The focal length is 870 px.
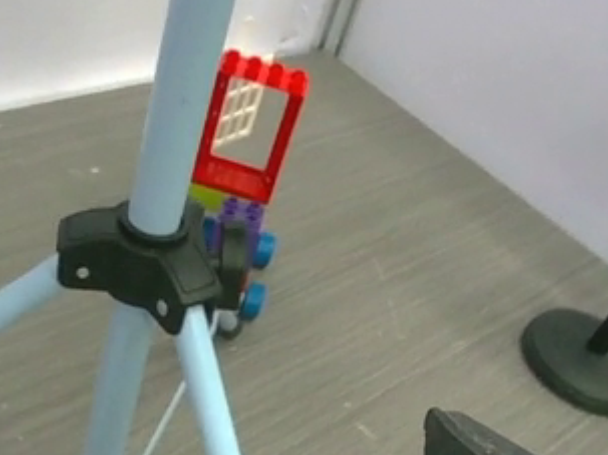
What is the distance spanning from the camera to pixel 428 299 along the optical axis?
741 mm

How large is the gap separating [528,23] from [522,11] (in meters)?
0.014

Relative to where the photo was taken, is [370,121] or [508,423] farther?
[370,121]

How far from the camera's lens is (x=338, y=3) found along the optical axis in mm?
1052

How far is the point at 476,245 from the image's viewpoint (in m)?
0.824

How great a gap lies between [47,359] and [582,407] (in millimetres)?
411

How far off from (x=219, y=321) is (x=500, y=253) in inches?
12.58

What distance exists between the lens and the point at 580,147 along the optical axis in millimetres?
897

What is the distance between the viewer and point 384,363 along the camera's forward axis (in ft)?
2.174

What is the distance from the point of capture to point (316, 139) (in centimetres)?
89.3

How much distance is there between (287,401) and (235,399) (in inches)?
1.48

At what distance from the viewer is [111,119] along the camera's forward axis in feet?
2.665

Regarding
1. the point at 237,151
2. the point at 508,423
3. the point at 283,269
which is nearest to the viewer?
the point at 508,423

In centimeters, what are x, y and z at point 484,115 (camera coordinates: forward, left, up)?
(96.6, -19.0, 11.7)

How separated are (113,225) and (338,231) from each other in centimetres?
48.6

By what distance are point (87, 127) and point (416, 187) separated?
0.323m

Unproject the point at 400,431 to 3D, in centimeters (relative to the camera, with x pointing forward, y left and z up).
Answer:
(61.2, -6.7, -14.6)

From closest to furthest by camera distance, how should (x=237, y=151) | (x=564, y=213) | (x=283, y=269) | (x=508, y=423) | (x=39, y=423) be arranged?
(x=39, y=423) < (x=508, y=423) < (x=283, y=269) < (x=237, y=151) < (x=564, y=213)

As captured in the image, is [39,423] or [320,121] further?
[320,121]

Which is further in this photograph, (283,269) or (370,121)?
(370,121)

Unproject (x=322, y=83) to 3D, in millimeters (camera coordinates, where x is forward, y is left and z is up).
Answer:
(990, -17, 157)

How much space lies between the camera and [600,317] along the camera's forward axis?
0.794 metres

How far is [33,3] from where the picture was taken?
2.528ft
